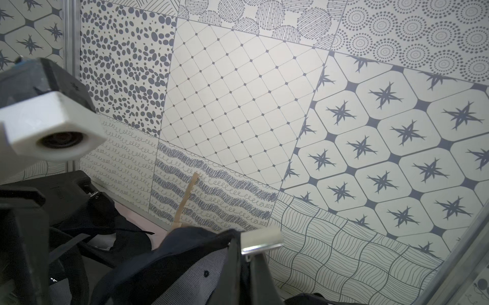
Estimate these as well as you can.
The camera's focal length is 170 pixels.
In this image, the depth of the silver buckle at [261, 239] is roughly 79 mm.
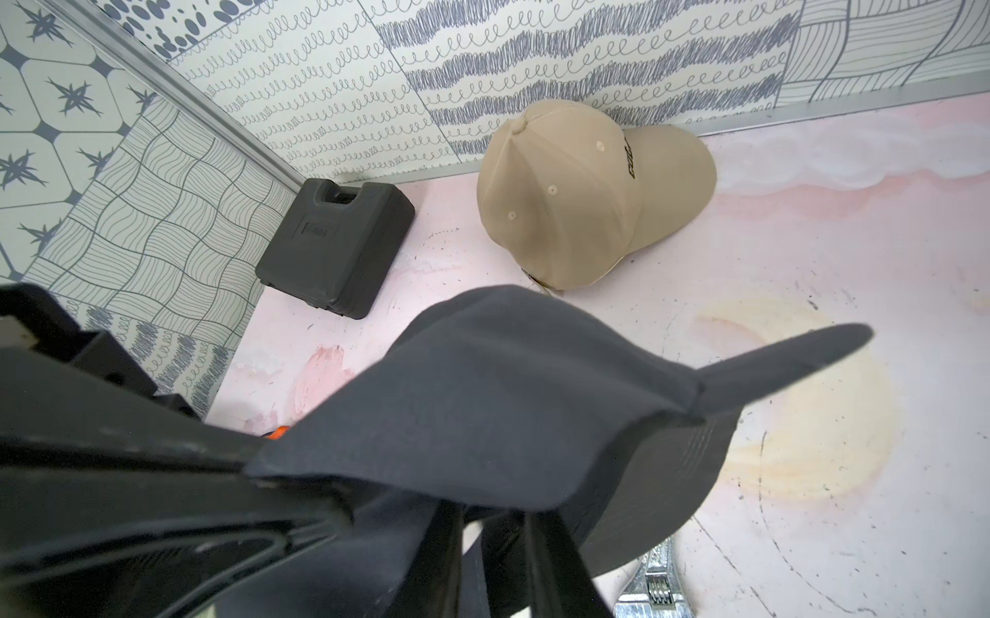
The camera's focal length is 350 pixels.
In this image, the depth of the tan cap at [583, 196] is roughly 317 mm.
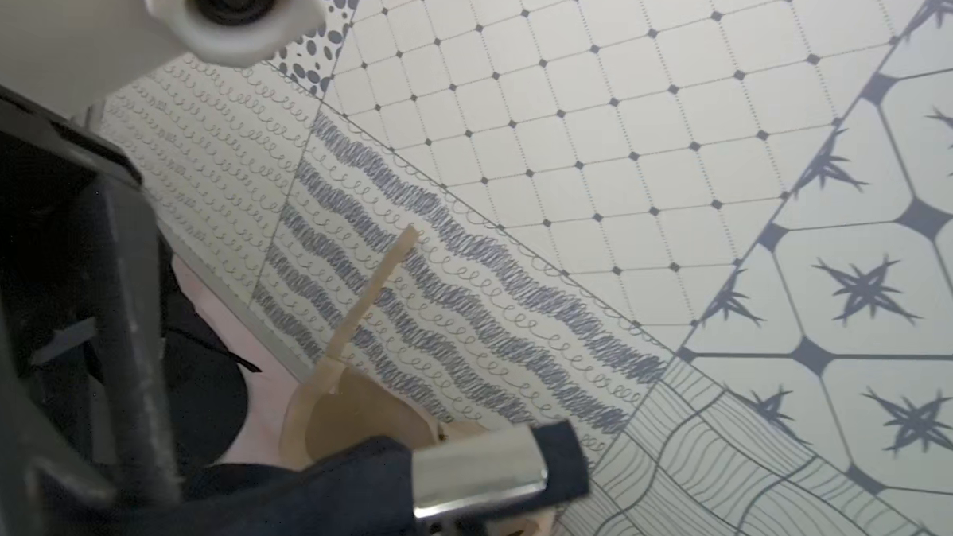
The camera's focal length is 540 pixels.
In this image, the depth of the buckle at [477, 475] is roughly 75 mm.
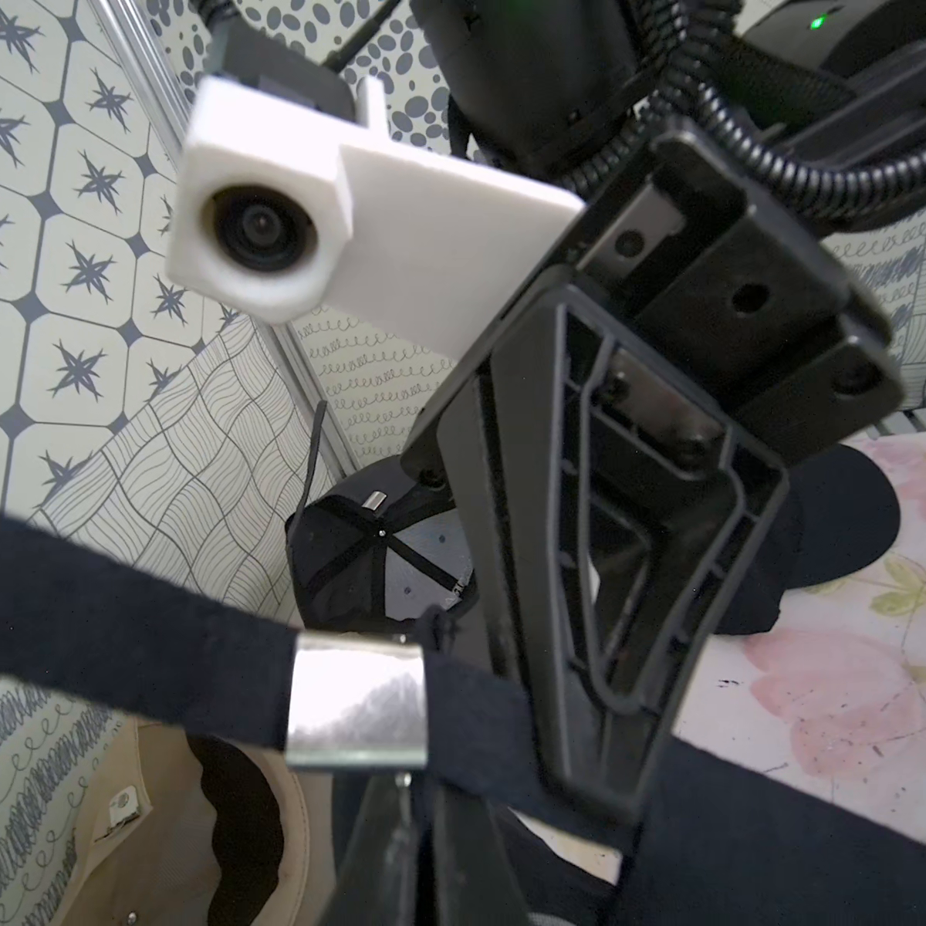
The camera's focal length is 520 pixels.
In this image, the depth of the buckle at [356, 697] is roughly 73 mm.
